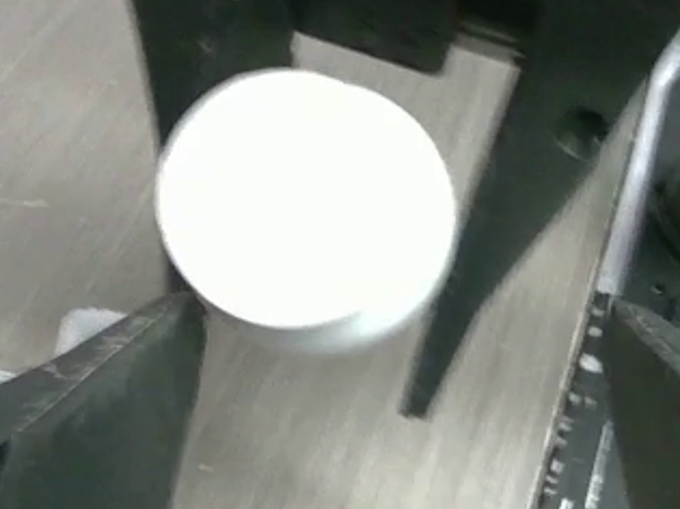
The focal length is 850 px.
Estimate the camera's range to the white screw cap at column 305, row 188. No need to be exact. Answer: 128 mm
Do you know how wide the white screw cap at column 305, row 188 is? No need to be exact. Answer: 48 mm
